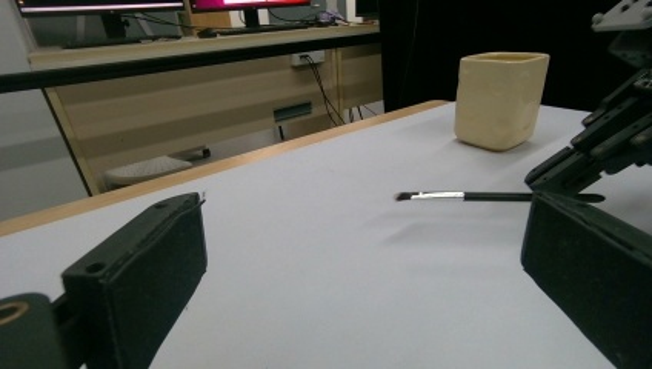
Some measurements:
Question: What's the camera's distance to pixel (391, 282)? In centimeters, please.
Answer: approximately 23.2 cm

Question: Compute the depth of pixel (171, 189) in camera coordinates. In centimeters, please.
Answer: approximately 39.0 cm

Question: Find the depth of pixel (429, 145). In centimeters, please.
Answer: approximately 45.8 cm

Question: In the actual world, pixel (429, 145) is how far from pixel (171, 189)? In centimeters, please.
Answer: approximately 33.6 cm

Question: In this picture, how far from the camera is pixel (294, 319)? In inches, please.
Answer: approximately 8.2 in

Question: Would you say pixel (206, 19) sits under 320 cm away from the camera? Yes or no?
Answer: yes

